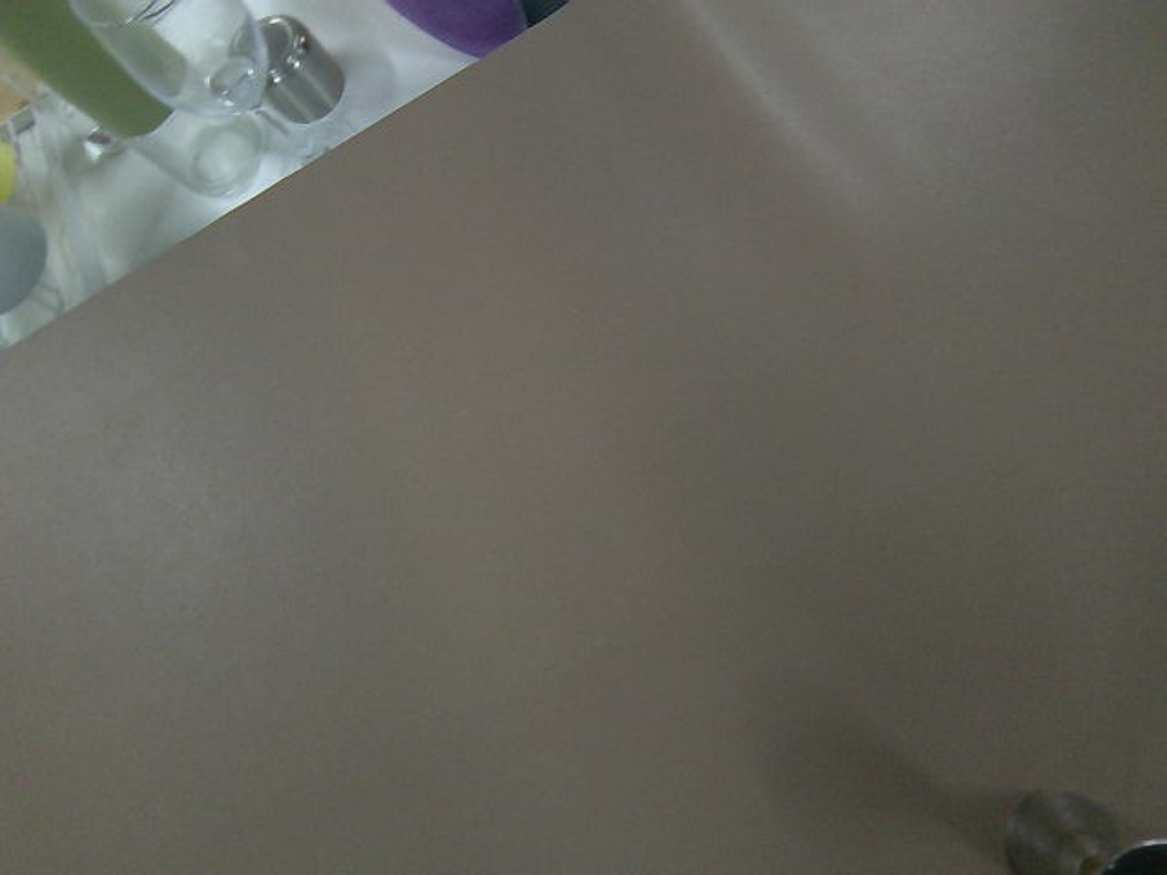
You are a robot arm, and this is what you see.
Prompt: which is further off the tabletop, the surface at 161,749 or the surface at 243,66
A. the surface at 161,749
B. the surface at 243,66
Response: B

